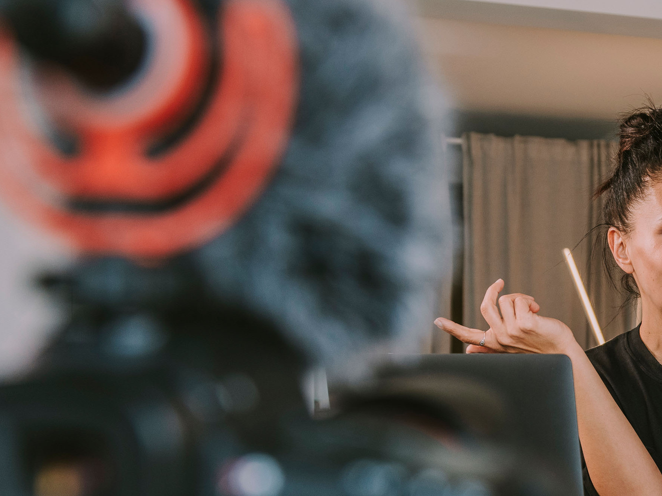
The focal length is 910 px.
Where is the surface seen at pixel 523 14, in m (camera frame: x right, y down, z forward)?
(0.60, -0.72, 2.82)

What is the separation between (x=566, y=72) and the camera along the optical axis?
4.20 m

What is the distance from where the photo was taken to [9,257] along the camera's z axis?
0.26 metres

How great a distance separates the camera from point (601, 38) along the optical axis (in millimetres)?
3708

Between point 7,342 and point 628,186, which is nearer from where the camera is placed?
point 7,342

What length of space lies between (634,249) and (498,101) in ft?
10.5

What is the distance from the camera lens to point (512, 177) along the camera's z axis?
4993 millimetres

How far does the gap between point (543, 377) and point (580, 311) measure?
4074mm

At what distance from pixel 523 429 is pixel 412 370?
60cm

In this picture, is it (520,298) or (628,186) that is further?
(628,186)

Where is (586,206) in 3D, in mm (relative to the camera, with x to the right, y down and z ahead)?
(1433, -230, 5004)

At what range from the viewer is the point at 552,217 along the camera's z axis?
499 cm

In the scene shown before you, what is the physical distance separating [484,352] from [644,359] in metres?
0.76

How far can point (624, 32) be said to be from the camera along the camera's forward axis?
2949mm

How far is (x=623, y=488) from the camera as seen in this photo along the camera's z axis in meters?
1.37

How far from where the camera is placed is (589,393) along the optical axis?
4.34ft

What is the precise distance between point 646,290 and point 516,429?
1.37 meters

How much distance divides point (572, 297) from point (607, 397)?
3659 mm

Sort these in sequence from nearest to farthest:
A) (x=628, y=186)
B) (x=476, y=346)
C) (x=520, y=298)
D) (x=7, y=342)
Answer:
(x=7, y=342) < (x=520, y=298) < (x=476, y=346) < (x=628, y=186)

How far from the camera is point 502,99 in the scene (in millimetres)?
4673

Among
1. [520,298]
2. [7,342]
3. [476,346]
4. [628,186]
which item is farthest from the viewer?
[628,186]

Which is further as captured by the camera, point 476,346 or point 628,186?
point 628,186

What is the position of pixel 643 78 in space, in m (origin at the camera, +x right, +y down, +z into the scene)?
(1.49, -0.81, 4.28)
